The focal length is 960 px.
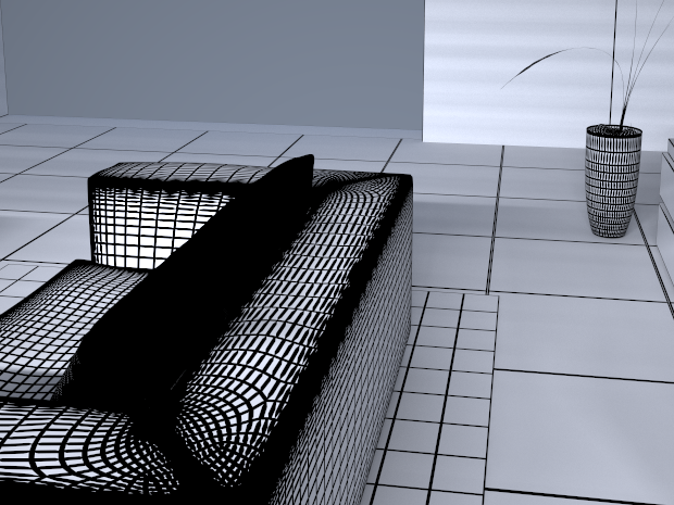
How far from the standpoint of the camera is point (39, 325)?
2.30 m

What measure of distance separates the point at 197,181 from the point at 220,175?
7cm

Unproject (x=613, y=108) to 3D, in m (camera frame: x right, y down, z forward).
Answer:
(1.56, -0.81, 5.32)

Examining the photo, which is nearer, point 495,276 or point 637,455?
point 637,455

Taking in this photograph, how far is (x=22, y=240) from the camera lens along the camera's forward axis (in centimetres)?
388

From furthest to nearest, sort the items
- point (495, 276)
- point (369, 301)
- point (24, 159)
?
point (24, 159) > point (495, 276) > point (369, 301)

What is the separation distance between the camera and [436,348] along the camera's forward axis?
9.52ft

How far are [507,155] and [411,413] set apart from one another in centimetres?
297

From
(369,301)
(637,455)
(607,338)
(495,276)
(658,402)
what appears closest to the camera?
(369,301)

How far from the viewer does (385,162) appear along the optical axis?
16.8ft

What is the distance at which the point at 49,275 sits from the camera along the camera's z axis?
3.50 metres

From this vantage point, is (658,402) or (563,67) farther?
(563,67)

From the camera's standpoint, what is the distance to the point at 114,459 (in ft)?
4.21

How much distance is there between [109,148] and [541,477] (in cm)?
381

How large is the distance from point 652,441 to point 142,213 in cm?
144

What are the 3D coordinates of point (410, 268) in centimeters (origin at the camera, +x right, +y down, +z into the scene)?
(21, 4, 271)

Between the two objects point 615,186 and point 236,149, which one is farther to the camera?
point 236,149

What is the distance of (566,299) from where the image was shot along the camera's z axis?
3.26m

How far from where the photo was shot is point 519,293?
3.31m

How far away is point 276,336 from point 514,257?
7.16 feet

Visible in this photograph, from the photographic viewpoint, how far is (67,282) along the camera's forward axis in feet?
8.35

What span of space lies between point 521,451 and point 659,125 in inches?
136

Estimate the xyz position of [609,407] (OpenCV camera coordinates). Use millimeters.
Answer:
(710, 400, 2557)
